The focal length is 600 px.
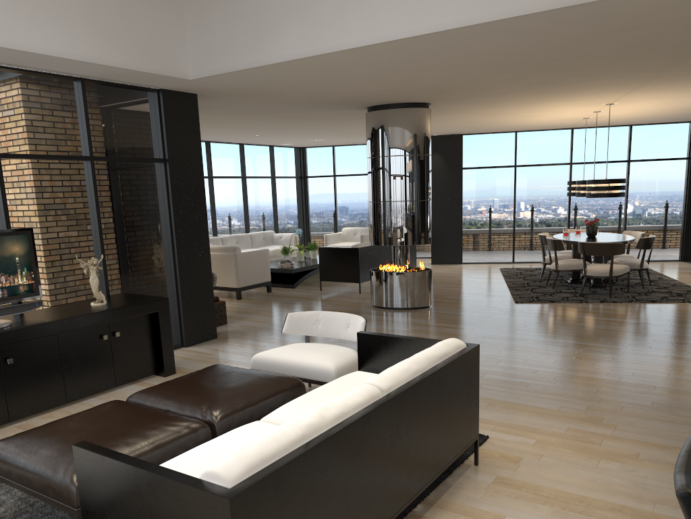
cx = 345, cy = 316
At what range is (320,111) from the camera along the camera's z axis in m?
8.21

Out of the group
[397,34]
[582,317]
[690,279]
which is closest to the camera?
[397,34]

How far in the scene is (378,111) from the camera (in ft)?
25.8

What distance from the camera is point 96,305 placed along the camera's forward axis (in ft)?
17.0

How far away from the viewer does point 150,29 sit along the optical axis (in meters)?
5.28

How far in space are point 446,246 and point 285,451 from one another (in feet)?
37.3

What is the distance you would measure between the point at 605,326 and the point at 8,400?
239 inches

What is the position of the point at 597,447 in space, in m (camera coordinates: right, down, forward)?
(1.59, 0.82, 3.75)

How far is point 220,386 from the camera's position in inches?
145

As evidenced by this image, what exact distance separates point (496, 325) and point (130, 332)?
4.17 metres

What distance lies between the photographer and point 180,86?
6.04 meters

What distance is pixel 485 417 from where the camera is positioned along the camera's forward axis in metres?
4.32

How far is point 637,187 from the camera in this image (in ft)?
39.6

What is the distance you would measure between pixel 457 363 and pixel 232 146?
1061 cm

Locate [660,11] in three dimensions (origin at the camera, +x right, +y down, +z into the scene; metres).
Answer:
(2.11, -2.04, 4.00)

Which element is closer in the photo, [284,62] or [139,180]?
[284,62]

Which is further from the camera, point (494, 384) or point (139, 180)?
point (139, 180)

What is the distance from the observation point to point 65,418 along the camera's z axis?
3.27m

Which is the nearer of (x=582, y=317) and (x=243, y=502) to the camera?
(x=243, y=502)

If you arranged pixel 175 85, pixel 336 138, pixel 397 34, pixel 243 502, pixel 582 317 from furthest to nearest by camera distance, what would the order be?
1. pixel 336 138
2. pixel 582 317
3. pixel 175 85
4. pixel 397 34
5. pixel 243 502

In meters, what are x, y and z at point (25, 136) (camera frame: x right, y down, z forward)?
(-2.74, -1.54, 5.09)

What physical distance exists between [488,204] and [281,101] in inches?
264

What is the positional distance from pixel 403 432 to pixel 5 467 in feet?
6.40
